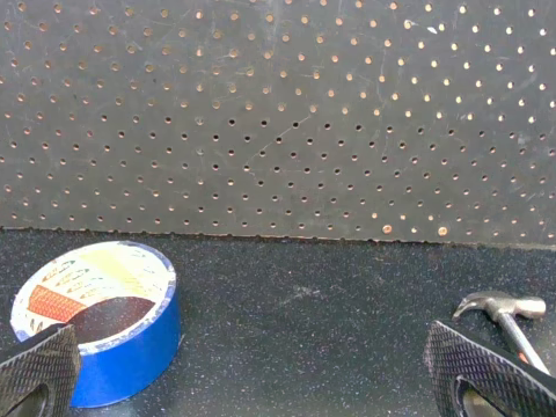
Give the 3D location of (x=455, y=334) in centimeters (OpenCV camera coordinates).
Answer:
(4.1, 2.9, 9.0)

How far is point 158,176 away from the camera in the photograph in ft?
1.038

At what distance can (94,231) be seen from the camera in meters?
0.333

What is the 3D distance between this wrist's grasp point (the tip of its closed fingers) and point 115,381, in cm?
14.7

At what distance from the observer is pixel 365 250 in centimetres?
34.5

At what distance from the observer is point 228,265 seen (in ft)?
1.027

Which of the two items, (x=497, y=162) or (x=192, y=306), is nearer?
(x=192, y=306)

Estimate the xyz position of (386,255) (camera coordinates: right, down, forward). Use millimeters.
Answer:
(95, 42, 342)

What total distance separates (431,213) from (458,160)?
0.166 feet

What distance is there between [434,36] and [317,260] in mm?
194

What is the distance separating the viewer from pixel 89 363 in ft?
0.610

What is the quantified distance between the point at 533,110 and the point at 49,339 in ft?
1.191

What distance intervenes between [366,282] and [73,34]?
11.57 inches

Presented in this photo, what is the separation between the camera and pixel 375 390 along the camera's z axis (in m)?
0.233

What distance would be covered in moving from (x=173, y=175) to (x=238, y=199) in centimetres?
5.9

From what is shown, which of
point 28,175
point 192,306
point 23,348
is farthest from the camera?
point 28,175

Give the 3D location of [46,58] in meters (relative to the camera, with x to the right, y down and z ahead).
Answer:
(-0.175, -0.114, 0.275)

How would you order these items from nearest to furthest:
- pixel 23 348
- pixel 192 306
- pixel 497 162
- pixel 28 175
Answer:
pixel 23 348 < pixel 192 306 < pixel 28 175 < pixel 497 162

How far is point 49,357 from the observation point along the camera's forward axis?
0.258ft

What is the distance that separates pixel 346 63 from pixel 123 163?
0.643 ft

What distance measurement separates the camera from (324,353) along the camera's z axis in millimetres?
252

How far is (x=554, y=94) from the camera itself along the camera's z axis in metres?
0.313

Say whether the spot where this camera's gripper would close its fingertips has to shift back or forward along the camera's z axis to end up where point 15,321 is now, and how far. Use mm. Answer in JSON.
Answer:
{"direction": "forward", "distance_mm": 89}

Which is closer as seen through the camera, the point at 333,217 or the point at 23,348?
the point at 23,348

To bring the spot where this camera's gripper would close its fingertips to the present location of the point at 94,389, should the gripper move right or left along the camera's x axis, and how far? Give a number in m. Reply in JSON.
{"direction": "left", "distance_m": 0.094}

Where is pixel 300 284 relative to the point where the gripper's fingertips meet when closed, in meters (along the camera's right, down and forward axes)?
(0.024, 0.029, 0.203)

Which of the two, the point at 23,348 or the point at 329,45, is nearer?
the point at 23,348
